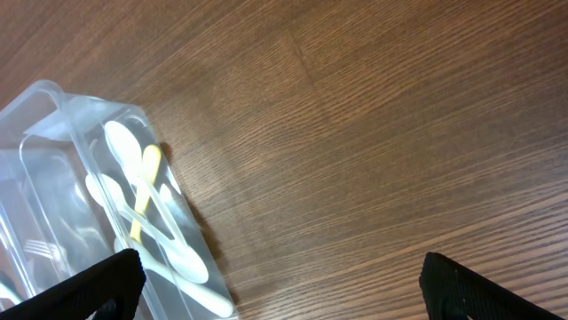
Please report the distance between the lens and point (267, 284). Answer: Looks like 29.5 cm.
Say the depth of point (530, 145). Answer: About 21.3 cm from the camera.
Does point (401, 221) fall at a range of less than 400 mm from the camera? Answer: yes
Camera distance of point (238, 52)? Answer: I'd say 27.8 cm.
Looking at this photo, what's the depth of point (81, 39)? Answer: Approximately 33.9 cm.
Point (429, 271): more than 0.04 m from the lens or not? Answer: yes
